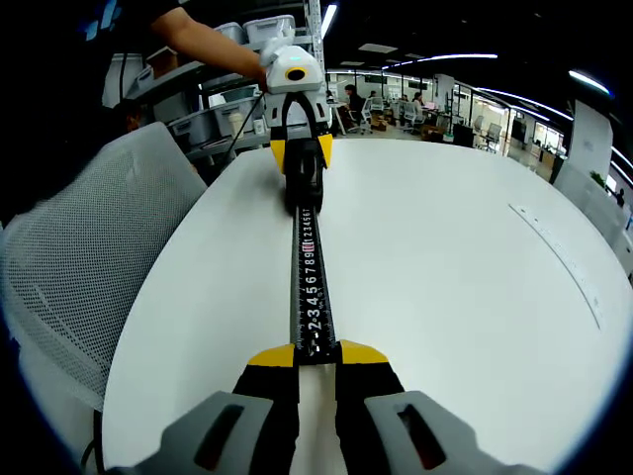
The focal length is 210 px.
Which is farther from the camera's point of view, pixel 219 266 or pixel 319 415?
pixel 219 266

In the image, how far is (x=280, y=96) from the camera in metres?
0.231

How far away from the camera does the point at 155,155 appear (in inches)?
10.35

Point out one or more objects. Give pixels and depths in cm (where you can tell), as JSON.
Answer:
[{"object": "white power strip", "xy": [558, 259]}, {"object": "dark numbered blade", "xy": [310, 282], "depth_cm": 15.9}, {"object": "case", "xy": [299, 179], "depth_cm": 23.5}]

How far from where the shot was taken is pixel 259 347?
13.4 cm

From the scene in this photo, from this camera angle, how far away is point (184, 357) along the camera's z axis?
12.2 cm

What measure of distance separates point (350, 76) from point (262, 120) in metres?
5.463

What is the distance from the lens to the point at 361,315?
151mm

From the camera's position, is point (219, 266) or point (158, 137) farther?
point (158, 137)

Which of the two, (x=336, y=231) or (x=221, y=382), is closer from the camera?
(x=221, y=382)

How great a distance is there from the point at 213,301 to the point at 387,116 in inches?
238.58

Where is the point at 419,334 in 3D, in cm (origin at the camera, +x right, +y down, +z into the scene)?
(7.4, 6.7, 13.2)

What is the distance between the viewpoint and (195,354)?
0.125 m

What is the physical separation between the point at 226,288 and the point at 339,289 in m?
0.104

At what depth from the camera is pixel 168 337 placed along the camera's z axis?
0.438 feet

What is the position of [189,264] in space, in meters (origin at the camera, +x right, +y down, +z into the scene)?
(-0.149, 0.024, 0.204)

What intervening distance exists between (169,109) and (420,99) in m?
5.526

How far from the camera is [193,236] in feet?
0.812
